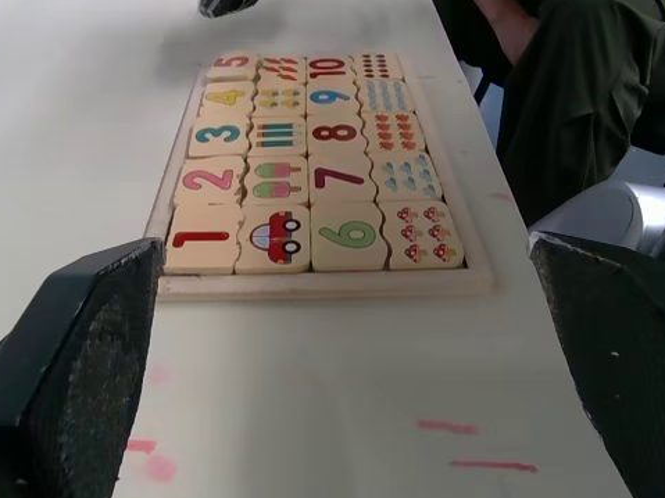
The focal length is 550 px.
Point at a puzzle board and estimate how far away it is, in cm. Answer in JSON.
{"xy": [311, 186], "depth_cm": 24.3}
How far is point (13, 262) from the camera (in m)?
0.217
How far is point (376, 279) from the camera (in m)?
0.203
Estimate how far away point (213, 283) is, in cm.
20.4
